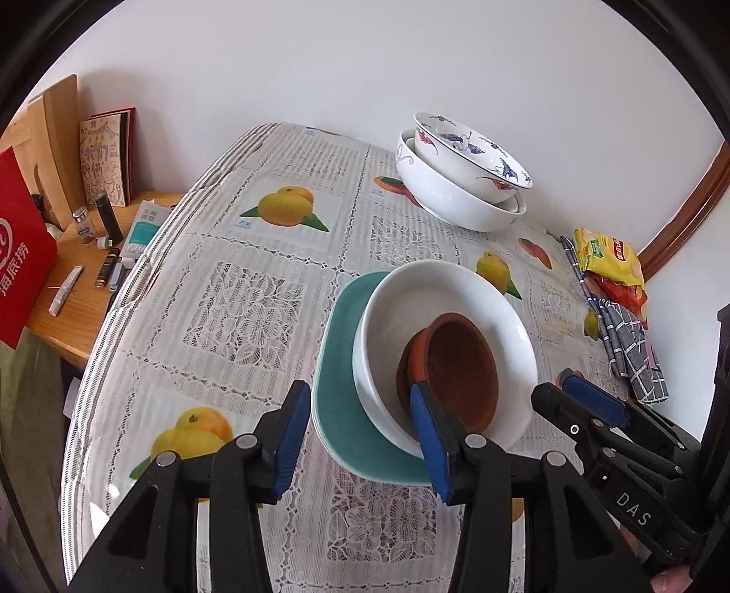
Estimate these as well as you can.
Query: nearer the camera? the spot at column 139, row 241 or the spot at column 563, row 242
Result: The spot at column 139, row 241 sits closer.
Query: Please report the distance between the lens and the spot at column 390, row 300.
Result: The depth is 0.154 m.
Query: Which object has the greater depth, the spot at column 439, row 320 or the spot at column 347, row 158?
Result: The spot at column 347, row 158 sits farther back.
